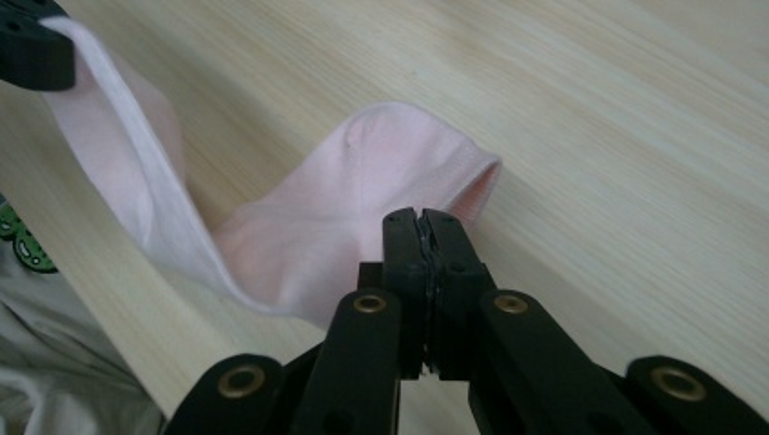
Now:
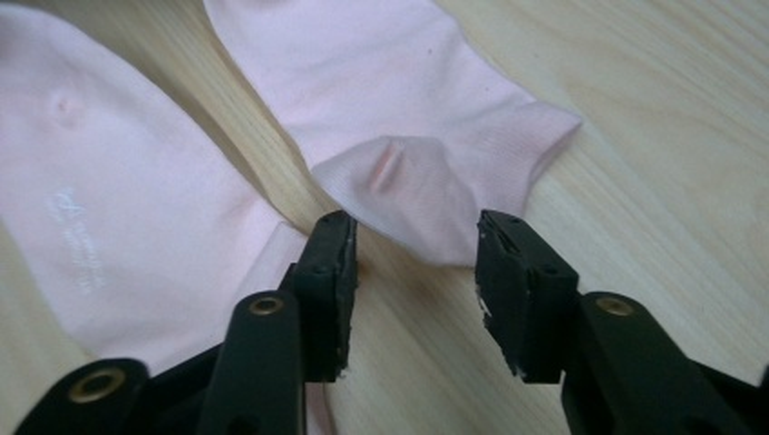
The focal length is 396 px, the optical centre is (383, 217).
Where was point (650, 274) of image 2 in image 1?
[740, 135]
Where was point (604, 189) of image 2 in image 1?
[674, 68]
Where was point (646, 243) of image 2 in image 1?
[729, 108]
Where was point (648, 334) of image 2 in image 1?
on the gripper
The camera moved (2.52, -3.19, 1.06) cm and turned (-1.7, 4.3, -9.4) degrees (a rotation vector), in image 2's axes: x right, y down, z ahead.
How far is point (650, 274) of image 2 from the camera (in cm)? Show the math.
Same point in image 1: (740, 135)
Lens distortion: small
Corrected for the turn = (740, 135) rotated by (1.7, -4.3, 9.4) degrees = (700, 182)
Disparity in y = 182 − 274 = -92 px
Pixels from centre = 182 − 217 = -35 px
Depth = (focal length × move down − pixels from centre × move ahead) / disparity = (396 × (-3.19) − (-35) × 1.06) / (-92) = (-1263.24 − (-37.1)) / (-92) = -1226.14 / (-92) = 13.3 cm
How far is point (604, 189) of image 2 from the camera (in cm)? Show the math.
Same point in image 1: (674, 68)
Lens distortion: small
Corrected for the turn = (674, 68) rotated by (1.7, -4.3, 9.4) degrees = (653, 108)
Disparity in y = 108 − 189 = -81 px
Pixels from centre = 108 − 217 = -109 px
Depth = (focal length × move down − pixels from centre × move ahead) / disparity = (396 × (-3.19) − (-109) × 1.06) / (-81) = (-1263.24 − (-115.54)) / (-81) = -1147.7 / (-81) = 14.2 cm
